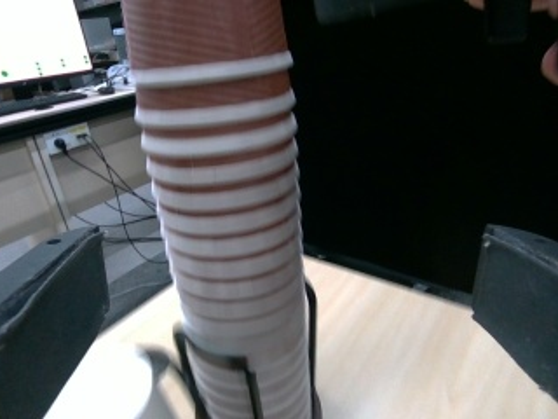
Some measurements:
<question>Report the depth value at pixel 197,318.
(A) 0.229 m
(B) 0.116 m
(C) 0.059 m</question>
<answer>A</answer>
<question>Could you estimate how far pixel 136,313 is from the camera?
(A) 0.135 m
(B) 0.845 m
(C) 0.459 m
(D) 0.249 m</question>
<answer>C</answer>
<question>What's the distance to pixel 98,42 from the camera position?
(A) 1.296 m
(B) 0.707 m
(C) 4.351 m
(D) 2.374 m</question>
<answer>C</answer>
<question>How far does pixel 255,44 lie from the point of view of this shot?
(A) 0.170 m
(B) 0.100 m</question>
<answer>A</answer>
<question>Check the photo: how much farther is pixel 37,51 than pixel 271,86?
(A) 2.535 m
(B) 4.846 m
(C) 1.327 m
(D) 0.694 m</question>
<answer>C</answer>
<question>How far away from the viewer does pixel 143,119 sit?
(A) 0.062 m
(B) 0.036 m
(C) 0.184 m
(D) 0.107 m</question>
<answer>C</answer>
